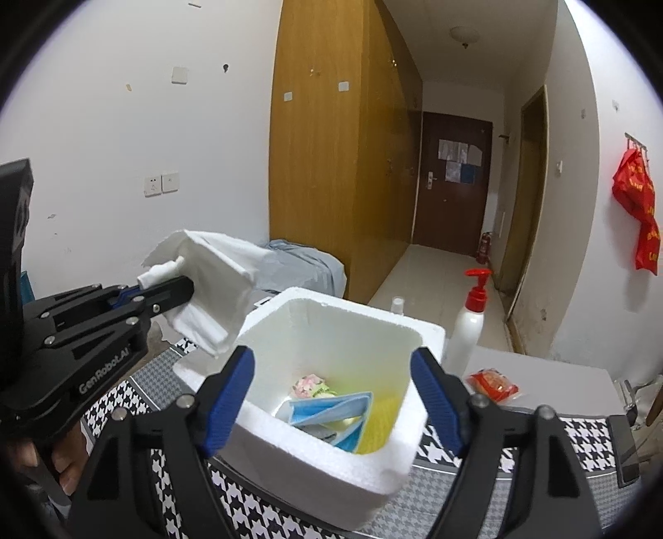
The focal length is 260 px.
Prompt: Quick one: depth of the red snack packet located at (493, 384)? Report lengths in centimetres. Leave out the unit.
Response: 31.6

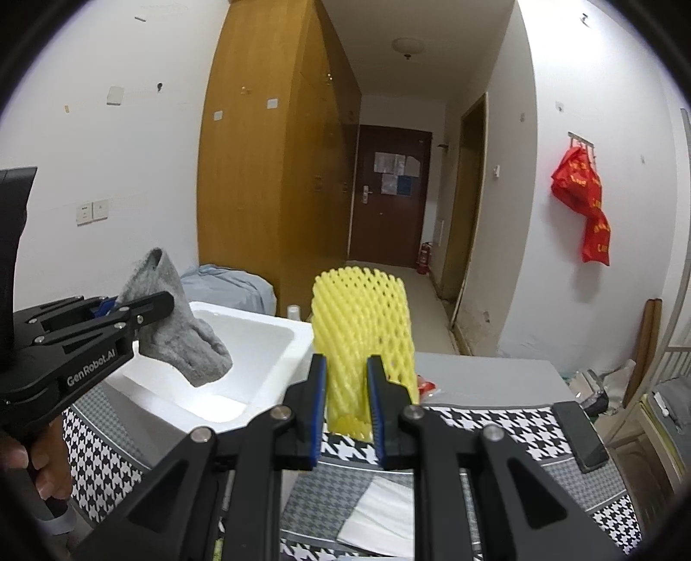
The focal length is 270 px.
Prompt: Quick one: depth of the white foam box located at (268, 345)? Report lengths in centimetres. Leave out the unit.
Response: 28.1

